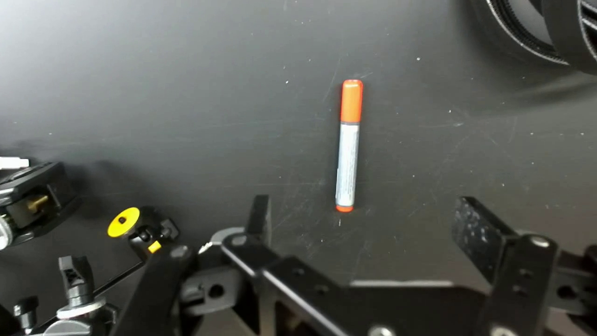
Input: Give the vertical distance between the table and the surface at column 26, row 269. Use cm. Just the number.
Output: 0
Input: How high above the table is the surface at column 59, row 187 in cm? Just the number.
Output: 4
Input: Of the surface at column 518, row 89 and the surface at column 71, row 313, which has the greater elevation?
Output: surface at column 71, row 313
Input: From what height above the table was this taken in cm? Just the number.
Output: 33
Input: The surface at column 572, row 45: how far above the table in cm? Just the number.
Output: 8
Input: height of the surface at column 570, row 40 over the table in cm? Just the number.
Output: 8
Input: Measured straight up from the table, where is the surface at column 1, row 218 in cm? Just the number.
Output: 10
